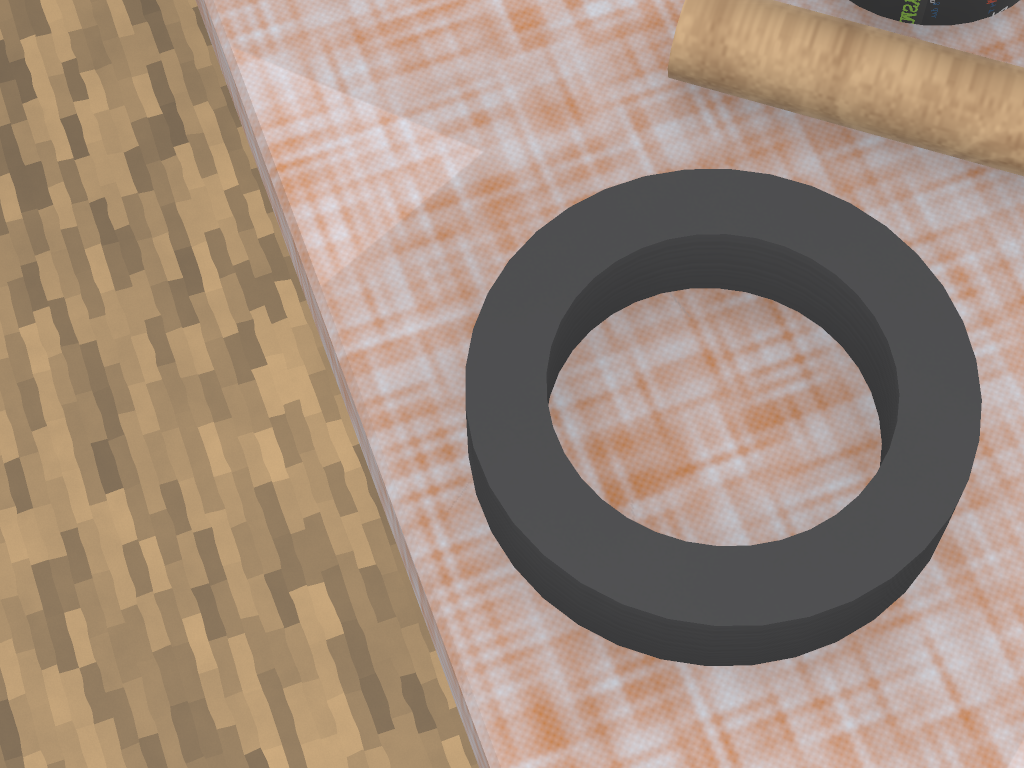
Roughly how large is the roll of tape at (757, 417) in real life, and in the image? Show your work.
True span ~ 11.0 cm
Edge pixels: (466, 417), (980, 417)
Span in pixels = 980 - 466 = 514 px
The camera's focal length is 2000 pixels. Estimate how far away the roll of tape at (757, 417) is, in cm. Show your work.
Distance = focal length * true span / span in pixels = 2000 * 11.0 / 514 = 42.8 cm
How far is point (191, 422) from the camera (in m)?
1.225
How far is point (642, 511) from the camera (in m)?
0.443
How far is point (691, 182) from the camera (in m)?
0.455
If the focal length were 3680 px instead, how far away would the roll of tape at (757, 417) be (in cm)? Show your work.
Distance = focal length * true span / span in pixels = 3680 * 11.0 / 514 = 78.8 cm
